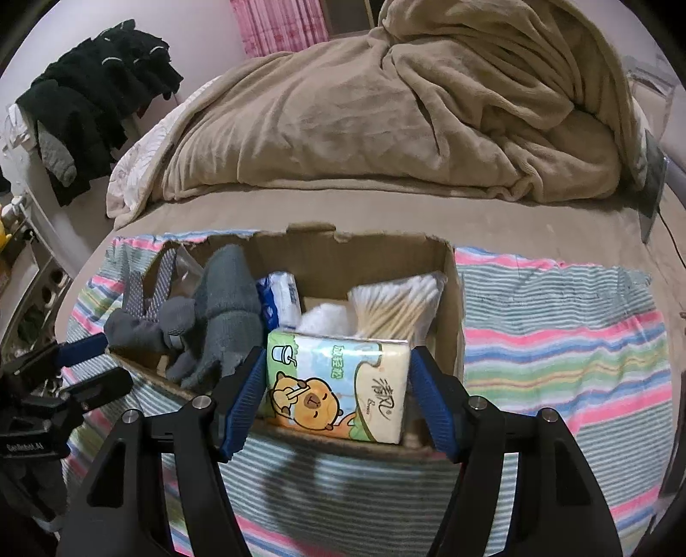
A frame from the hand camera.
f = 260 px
depth to the tissue pack at (338, 386) - 10 cm.
camera range to pixel (272, 287) - 20 cm.
pixel (284, 210) z distance from camera - 37 cm.
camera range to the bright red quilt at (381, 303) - Not visible.
